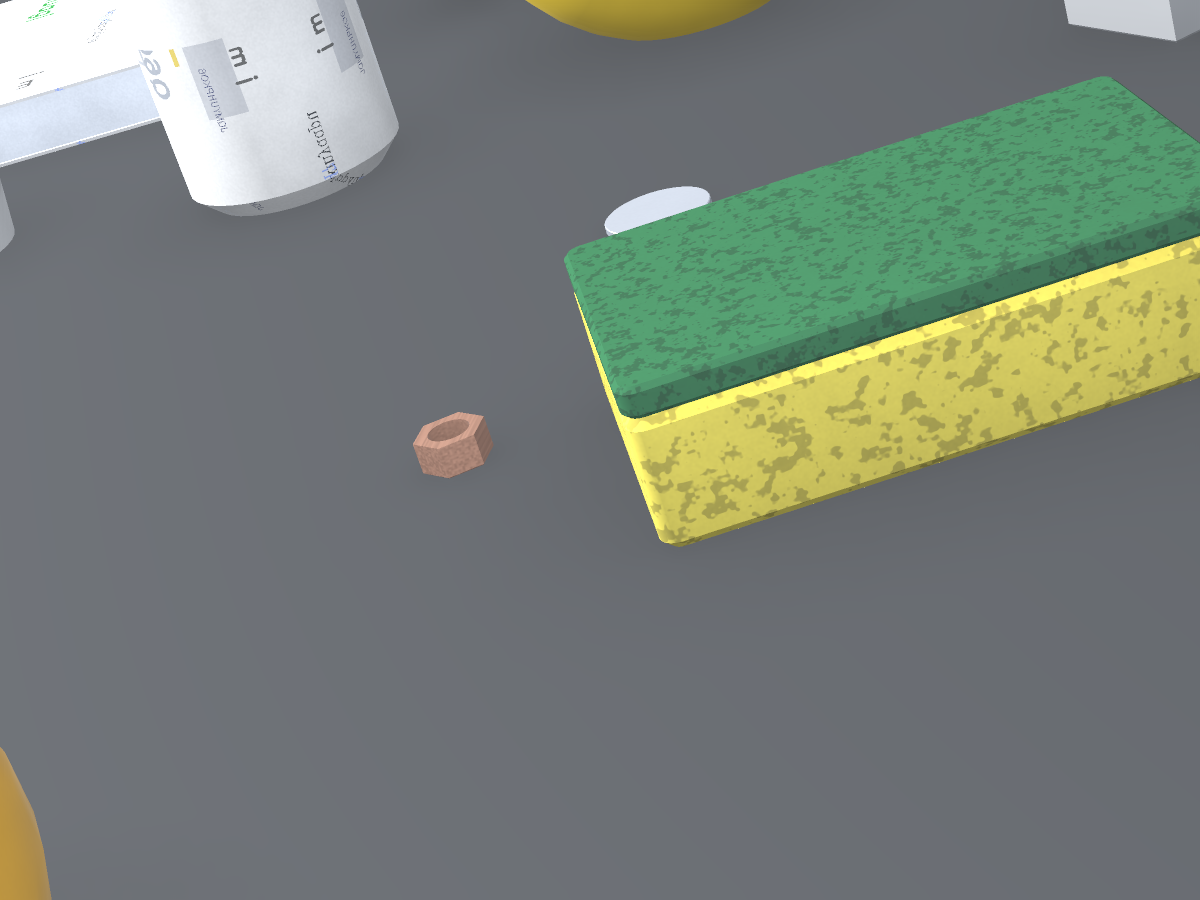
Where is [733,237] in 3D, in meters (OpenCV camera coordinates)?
(0.024, -0.039, 0.412)

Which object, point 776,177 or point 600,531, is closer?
point 600,531

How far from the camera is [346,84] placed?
1.967ft

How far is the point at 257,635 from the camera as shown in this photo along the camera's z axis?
397 mm

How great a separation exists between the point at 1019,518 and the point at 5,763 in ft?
0.53

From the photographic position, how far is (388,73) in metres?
0.70

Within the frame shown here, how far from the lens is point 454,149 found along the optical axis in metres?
0.61

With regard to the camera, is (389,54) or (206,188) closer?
(206,188)

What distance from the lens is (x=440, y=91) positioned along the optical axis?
2.190 ft

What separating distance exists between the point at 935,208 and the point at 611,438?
3.00 inches

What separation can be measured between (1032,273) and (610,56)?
0.30 m

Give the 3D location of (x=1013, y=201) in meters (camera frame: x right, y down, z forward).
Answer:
(0.072, -0.043, 0.390)

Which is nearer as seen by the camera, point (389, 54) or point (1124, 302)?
point (1124, 302)

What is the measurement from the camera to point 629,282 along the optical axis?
0.41 meters

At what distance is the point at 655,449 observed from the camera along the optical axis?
37.1 centimetres

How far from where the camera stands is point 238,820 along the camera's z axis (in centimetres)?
34.6

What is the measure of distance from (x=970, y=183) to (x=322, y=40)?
243 mm
